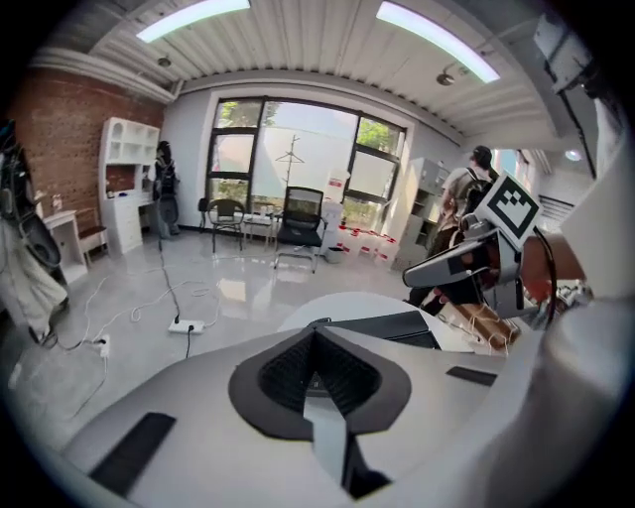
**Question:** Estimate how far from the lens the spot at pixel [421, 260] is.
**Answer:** about 2.25 metres

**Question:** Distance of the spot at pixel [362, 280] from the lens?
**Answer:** about 1.85 metres

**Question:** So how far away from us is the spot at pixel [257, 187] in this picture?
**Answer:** about 2.36 metres

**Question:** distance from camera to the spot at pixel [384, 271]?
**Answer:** about 2.22 metres

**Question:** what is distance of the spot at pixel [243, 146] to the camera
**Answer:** about 2.10 metres

